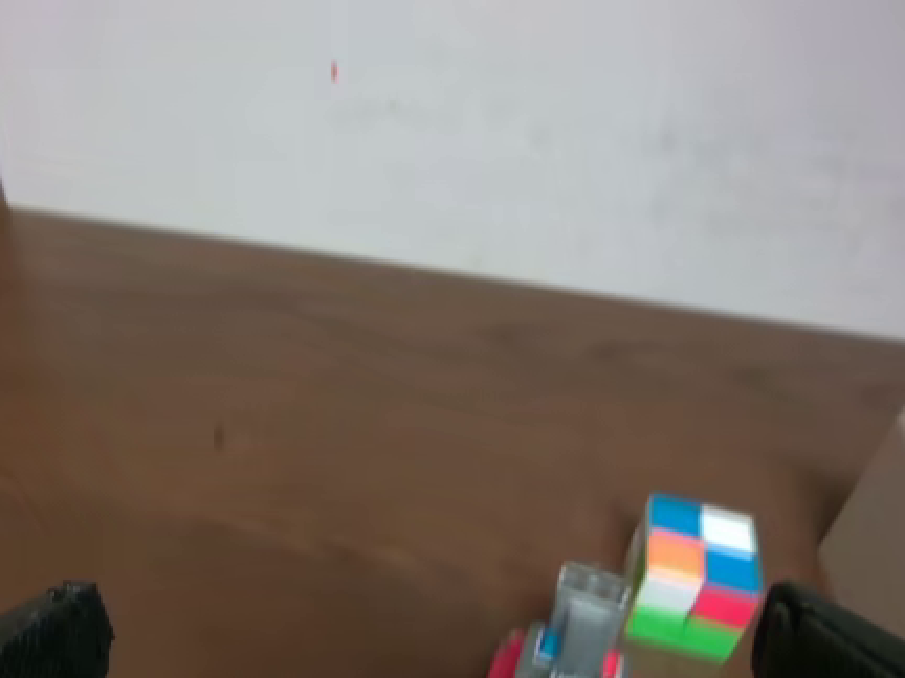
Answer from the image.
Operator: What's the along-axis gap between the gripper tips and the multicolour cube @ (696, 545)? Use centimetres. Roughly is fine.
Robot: Approximately 18cm.
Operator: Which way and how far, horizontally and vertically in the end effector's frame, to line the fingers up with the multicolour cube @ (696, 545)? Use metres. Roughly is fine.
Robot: Right 0.13m; down 0.13m.
